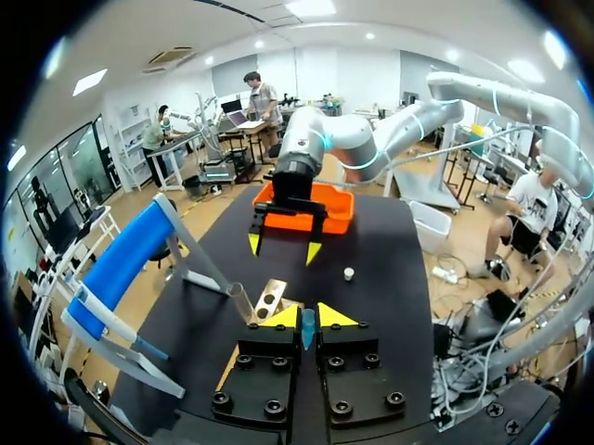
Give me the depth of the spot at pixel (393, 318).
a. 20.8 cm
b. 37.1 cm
b. 37.1 cm
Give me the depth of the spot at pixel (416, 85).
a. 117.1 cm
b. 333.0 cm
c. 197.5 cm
b. 333.0 cm
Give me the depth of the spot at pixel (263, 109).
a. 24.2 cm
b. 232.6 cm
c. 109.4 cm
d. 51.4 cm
b. 232.6 cm
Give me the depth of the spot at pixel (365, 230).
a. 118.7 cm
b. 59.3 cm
b. 59.3 cm
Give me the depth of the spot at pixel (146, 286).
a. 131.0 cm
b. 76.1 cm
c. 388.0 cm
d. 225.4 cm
a. 131.0 cm
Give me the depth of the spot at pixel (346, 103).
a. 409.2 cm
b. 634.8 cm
a. 409.2 cm
